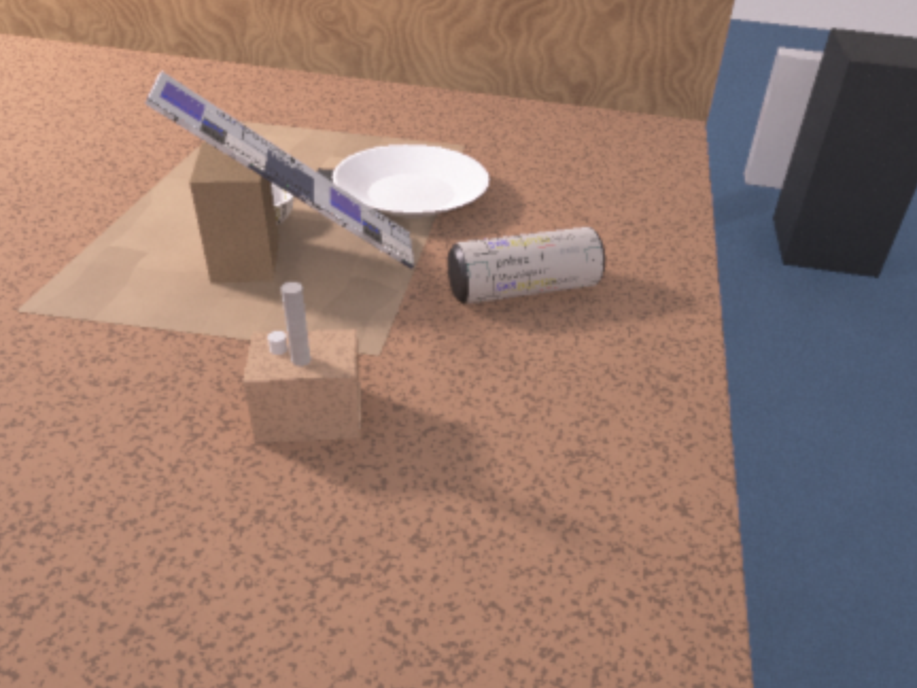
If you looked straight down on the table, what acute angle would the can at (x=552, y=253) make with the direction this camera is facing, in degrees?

72

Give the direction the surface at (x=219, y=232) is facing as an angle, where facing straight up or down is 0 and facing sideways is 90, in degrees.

90

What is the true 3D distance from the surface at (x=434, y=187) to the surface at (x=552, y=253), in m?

0.236

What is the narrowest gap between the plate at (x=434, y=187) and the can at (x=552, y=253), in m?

0.095

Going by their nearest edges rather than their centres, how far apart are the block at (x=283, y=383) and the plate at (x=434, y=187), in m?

0.241

